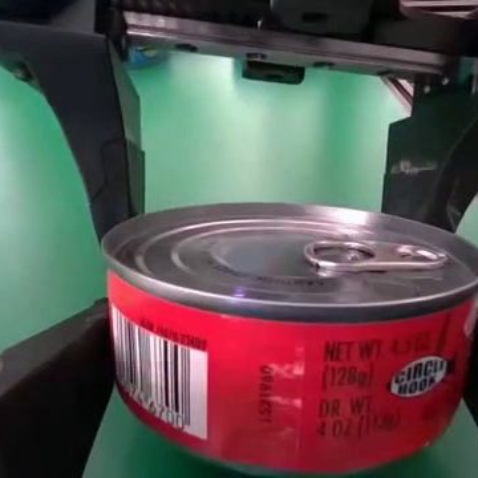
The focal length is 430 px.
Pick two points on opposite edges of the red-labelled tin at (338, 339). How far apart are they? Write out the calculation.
Real size ≈ 6.8 cm
Edge pixels: (112, 334), (470, 342)
Size in pixels = sqrt((470 - 112)^2 + (342 - 334)^2) = 358 px
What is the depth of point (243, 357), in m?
0.068
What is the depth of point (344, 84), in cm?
36.6
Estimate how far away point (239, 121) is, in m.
0.305
